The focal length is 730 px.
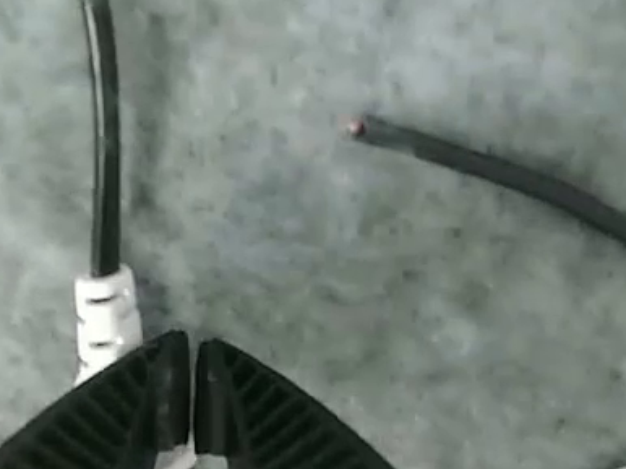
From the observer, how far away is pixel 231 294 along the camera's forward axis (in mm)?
122

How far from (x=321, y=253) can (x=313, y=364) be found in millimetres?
21

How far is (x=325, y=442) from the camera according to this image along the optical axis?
0.10 m

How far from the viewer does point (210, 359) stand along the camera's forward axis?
0.12 meters

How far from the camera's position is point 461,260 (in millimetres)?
122

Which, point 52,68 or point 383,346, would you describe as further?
point 383,346

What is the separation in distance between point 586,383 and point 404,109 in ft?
0.20

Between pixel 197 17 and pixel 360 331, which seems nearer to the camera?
pixel 197 17

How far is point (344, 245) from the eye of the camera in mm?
119

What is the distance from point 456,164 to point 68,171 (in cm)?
5.9

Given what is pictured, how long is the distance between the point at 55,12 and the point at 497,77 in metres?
0.06

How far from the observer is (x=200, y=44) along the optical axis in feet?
0.34

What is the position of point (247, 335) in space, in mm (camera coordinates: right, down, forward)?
(-11, 17, 125)

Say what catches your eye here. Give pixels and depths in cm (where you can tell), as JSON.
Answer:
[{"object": "two-prong plug", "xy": [109, 318], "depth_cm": 11.7}, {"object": "black cord", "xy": [96, 62]}]

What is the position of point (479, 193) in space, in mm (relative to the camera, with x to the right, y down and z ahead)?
(26, -6, 117)

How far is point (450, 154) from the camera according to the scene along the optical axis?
0.11 meters

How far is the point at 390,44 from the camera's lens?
10.7 centimetres
